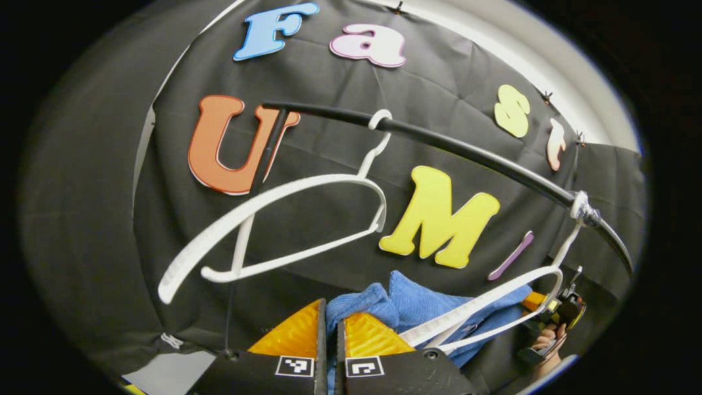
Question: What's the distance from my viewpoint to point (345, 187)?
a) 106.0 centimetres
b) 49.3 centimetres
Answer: b

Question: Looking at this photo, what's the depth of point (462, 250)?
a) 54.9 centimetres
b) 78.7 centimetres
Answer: a

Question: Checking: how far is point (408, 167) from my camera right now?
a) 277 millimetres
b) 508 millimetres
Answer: b

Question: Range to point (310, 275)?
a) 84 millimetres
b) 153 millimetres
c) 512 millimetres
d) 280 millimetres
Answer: c

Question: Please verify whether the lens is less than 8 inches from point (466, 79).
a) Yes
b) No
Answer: b

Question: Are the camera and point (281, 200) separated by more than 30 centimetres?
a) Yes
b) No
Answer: a

